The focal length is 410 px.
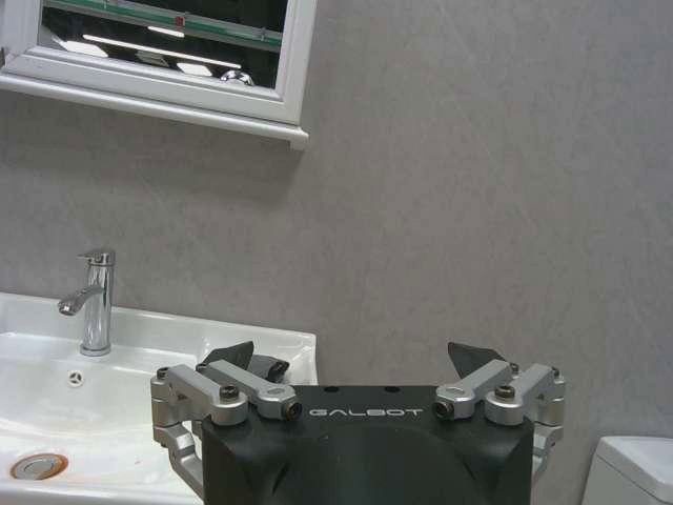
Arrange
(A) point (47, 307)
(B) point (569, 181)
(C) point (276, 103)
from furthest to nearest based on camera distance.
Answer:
(B) point (569, 181)
(A) point (47, 307)
(C) point (276, 103)

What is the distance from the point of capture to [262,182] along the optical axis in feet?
2.633

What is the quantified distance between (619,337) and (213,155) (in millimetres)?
950

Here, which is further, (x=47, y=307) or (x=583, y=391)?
(x=583, y=391)

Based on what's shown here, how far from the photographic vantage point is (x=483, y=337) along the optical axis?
0.876 m

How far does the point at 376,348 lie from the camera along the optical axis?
86.7 cm

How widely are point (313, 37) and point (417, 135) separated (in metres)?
0.274

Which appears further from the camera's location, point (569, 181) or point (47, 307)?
point (569, 181)

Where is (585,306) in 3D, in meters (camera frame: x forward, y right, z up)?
(0.884, 0.557, -0.112)

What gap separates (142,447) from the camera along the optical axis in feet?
2.113

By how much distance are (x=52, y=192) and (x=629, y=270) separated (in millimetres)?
1192

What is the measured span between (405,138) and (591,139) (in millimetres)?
394

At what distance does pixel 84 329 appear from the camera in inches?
28.57

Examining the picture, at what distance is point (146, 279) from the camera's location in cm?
80.4

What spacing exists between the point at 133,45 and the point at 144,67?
5.6 cm

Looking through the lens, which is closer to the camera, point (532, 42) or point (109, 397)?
point (109, 397)

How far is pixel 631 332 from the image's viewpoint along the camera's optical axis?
2.951 ft

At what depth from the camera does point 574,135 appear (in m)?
0.838

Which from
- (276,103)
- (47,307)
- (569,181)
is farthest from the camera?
(569,181)

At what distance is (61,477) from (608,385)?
1.065 metres

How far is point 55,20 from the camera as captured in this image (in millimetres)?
666

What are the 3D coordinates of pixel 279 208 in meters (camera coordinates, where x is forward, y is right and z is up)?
(0.812, -0.100, 0.092)

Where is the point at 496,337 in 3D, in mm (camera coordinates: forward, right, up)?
(879, 360, -176)
